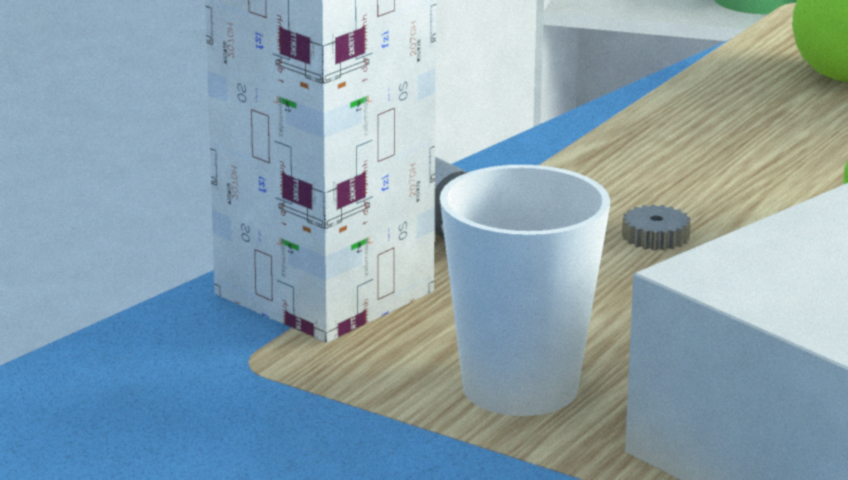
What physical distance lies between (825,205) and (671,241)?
6.17 inches

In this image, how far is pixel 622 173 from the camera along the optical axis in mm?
1272

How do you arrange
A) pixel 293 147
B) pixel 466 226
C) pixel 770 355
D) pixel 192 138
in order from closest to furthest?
pixel 770 355, pixel 466 226, pixel 293 147, pixel 192 138

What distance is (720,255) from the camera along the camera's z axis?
0.999 metres

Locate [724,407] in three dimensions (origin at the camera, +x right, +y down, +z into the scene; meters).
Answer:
(0.115, 0.064, 0.968)

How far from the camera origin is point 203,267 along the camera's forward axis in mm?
3210

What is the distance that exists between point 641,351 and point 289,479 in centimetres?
14.7

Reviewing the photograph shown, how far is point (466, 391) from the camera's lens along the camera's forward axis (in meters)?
1.058

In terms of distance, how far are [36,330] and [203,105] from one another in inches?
28.93

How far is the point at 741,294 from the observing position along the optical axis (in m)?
0.967

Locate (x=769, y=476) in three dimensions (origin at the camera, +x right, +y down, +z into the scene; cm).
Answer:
(13.1, 8.9, 96.0)

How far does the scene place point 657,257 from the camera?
118.4 cm

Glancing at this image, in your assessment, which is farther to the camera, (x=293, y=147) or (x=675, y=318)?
(x=293, y=147)

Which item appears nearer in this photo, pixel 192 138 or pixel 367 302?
pixel 367 302

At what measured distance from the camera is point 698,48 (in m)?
2.776

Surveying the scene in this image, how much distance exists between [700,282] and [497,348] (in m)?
0.098

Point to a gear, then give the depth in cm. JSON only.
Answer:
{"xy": [656, 227], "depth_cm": 119.2}

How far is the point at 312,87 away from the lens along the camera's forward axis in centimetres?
105.6
